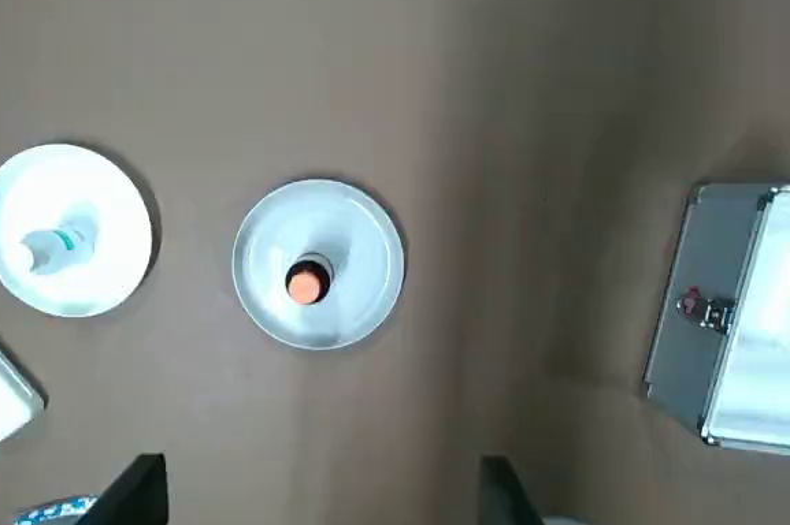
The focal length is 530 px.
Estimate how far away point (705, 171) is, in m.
0.571
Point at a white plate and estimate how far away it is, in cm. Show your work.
Position in the image: (48, 183)
Opposite edges: (65, 144), (65, 316)
Apparent span = 316 − 144 = 172 px
True span ≈ 18.5 cm
Depth = focal length × true span / apparent span = 530 × 18.5 / 172 = 57.0 cm
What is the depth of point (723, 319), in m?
0.485
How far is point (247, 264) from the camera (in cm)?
57.8
